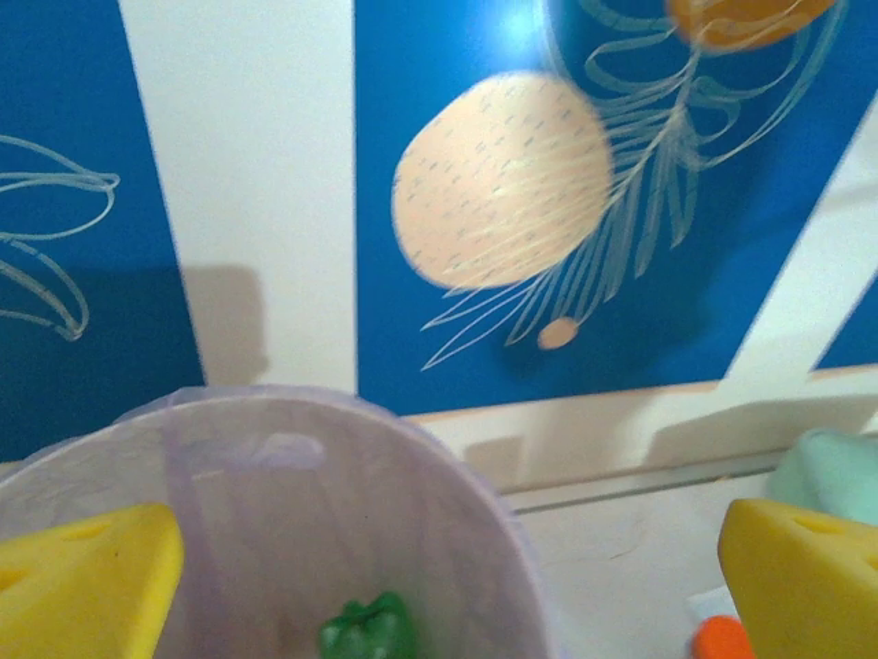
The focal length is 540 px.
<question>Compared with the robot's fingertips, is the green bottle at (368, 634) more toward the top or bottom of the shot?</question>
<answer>Bottom</answer>
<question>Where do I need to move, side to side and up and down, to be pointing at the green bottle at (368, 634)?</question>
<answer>Left by 1.9 inches, down by 9.8 inches</answer>
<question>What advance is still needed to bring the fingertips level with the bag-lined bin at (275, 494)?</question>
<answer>Around 7.2 inches</answer>
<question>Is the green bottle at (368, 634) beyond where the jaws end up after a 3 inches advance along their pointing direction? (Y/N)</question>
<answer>Y</answer>
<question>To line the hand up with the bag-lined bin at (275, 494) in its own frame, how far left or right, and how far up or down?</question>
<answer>Left by 4.1 inches, down by 6.4 inches</answer>
